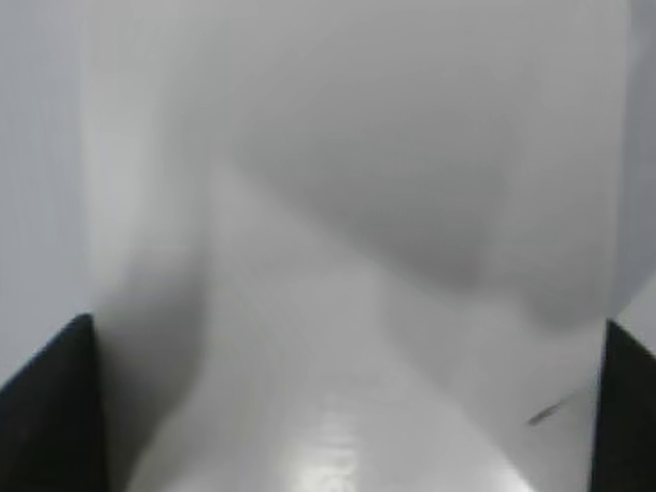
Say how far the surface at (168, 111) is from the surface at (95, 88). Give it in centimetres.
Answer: 0.9 centimetres
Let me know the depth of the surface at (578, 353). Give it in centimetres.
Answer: 10.4 centimetres
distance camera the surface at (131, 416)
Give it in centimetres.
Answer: 11.0 centimetres
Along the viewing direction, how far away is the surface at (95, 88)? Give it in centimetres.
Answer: 9.9 centimetres
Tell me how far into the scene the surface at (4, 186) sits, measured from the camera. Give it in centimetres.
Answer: 12.8 centimetres
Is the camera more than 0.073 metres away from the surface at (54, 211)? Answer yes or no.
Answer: yes
